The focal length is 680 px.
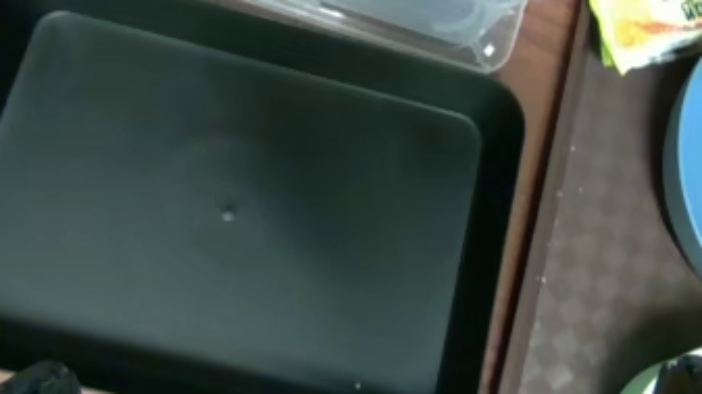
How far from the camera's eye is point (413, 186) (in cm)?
36.2

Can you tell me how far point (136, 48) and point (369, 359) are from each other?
0.662ft

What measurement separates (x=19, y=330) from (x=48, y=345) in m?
0.015

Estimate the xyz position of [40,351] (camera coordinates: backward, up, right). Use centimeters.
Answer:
(-32.8, -7.3, -14.7)

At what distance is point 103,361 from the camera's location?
0.331 meters

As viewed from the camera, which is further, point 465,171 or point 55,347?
point 465,171

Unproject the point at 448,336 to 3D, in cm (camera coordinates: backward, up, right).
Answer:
(-35.0, -7.1, 5.0)

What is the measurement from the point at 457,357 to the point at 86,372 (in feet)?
0.590

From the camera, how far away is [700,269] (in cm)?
34.6

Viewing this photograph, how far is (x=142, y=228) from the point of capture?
343 mm

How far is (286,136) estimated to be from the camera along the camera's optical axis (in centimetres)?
35.9

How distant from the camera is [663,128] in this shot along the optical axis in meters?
0.386

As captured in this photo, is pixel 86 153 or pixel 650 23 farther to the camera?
pixel 650 23

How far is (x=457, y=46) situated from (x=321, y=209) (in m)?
0.120

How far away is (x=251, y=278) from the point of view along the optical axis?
0.345m

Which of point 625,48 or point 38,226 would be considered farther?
point 625,48

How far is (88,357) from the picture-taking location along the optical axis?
33.0 cm

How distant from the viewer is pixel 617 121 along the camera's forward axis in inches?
15.11

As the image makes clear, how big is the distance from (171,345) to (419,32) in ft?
0.684

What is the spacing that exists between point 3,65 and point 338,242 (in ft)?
0.622

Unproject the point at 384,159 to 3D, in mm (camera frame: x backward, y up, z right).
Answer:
(-363, 20, 18)
